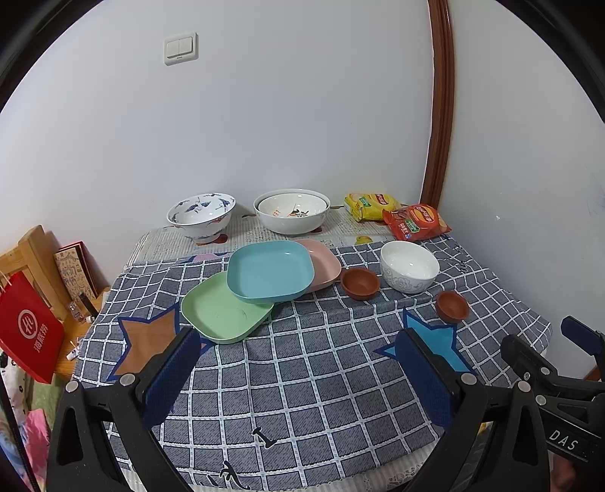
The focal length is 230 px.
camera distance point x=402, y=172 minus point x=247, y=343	39.5 cm.
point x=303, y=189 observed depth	67.8 cm.
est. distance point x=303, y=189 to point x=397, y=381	57.3 cm.
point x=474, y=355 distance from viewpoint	28.4 cm.
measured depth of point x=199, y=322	35.1 cm.
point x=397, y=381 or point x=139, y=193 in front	Point x=397, y=381.
